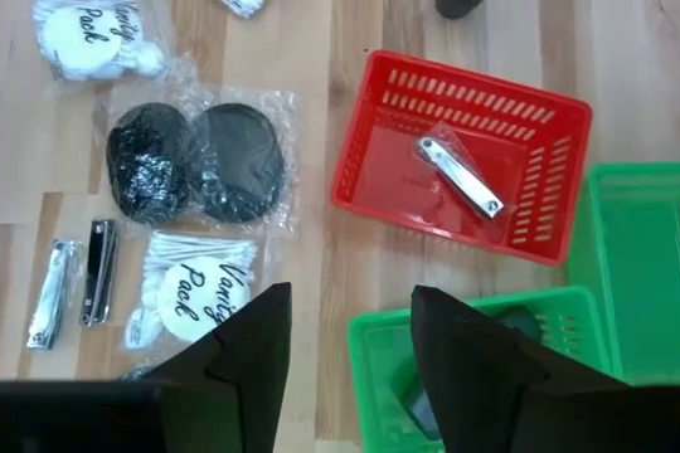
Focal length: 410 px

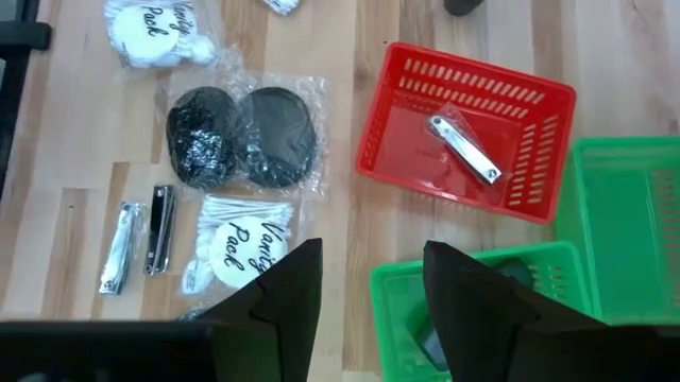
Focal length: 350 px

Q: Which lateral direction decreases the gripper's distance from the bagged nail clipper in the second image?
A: right
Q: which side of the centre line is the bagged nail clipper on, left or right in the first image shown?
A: right
